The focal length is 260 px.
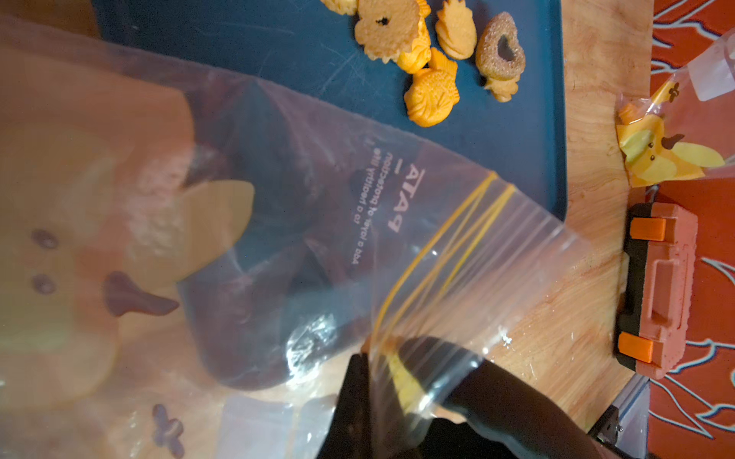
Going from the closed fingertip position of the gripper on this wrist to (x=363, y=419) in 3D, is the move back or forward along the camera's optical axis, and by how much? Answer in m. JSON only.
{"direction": "back", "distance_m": 0.027}

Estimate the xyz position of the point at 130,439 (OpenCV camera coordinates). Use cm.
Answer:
(-11.1, 9.3, 11.8)

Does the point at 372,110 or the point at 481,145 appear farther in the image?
the point at 481,145

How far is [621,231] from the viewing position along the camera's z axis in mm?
445

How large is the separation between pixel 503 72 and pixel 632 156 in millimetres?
380

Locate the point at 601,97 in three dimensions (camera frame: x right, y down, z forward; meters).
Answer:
(0.336, -0.170, 0.377)

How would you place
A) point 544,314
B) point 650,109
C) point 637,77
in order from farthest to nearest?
1. point 637,77
2. point 650,109
3. point 544,314

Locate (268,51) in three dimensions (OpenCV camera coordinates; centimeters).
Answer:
(-5.8, -8.9, 14.3)

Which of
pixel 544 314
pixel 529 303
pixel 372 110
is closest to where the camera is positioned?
pixel 372 110

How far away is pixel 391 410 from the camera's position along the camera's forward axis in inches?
2.71

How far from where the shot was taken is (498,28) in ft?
0.68

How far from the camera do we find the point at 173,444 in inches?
5.06

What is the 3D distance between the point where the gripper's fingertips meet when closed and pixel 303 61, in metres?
0.16

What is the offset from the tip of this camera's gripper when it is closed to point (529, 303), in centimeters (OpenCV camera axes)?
(18.5, 3.9, 20.9)

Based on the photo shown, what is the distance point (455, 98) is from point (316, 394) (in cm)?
21.6

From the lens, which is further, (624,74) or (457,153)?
(624,74)

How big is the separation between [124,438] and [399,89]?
0.772 ft

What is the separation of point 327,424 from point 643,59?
701mm

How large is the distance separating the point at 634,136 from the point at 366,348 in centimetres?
53.5

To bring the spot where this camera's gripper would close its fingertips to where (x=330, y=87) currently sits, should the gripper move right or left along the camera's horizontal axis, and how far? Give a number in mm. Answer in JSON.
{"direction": "left", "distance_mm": 26}

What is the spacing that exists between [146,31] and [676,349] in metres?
0.77

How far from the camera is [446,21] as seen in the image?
188mm

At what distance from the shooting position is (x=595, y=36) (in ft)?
1.17

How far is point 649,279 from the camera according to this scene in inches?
16.64

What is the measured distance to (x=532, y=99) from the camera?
0.28m

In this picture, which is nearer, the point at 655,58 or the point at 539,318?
the point at 539,318

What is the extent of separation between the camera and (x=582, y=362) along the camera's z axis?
1.295 ft
